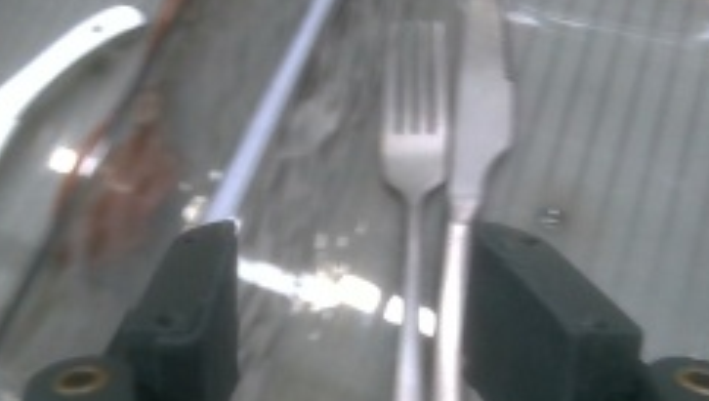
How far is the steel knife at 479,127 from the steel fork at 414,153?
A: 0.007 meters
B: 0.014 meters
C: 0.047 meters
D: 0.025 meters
D
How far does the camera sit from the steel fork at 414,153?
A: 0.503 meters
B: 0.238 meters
B
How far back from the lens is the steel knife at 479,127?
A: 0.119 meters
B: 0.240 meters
B
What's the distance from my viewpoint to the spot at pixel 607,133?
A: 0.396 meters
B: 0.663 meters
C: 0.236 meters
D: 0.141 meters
C
